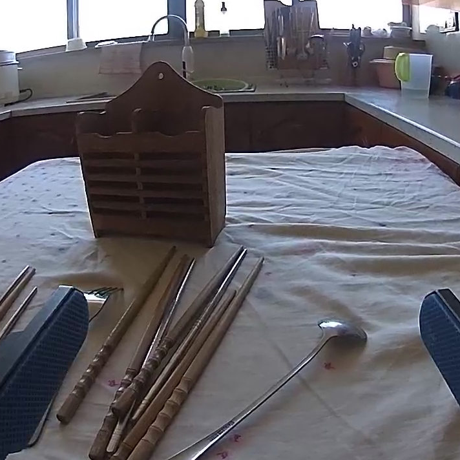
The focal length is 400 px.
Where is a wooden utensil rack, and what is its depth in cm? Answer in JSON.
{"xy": [154, 177], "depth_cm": 38.5}
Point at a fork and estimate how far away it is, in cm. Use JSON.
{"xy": [102, 300], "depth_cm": 29.6}
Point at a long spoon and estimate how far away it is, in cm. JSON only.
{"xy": [263, 397], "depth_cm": 20.1}
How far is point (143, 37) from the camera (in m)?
2.078
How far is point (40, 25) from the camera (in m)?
2.092
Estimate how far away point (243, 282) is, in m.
0.329
